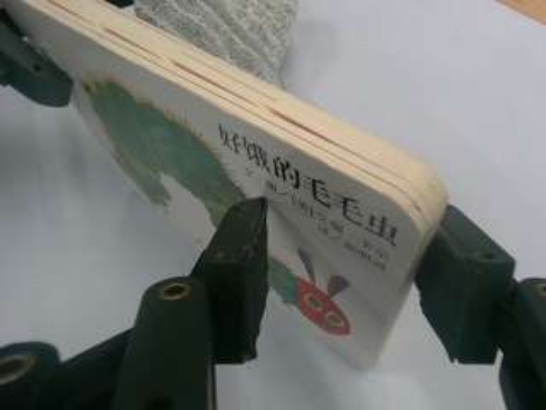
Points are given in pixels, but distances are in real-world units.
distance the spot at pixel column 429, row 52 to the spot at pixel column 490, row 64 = 0.05 m
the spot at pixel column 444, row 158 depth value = 0.23 m
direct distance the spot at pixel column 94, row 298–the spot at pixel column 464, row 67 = 0.30 m
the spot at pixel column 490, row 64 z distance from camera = 0.28 m
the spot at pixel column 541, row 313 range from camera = 0.06 m
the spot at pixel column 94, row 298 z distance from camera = 0.21 m
